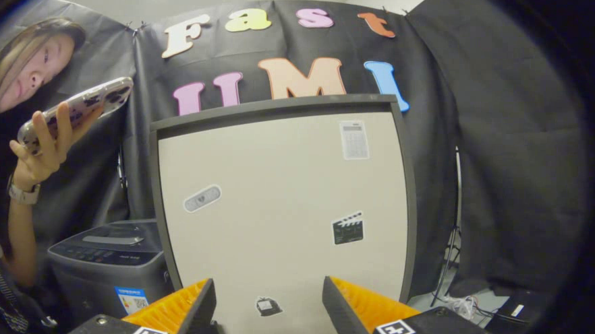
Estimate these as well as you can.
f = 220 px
the surface at (326, 58) vs the surface at (309, 288) nearer camera: the surface at (309, 288)
the surface at (118, 169) vs the surface at (359, 101) nearer camera: the surface at (359, 101)
distance camera to the surface at (380, 243): 10.7 in
the surface at (118, 169)–the surface at (309, 288) distance: 33.3 in
the surface at (380, 243) → the surface at (264, 248) length: 6.2 in
distance from camera to the surface at (264, 248): 10.1 in
